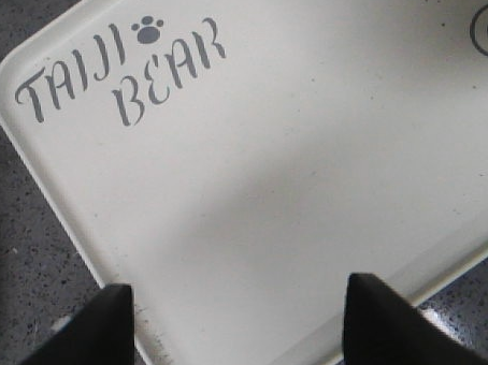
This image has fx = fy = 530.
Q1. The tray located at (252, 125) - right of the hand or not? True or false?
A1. True.

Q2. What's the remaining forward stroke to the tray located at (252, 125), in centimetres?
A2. 20.3

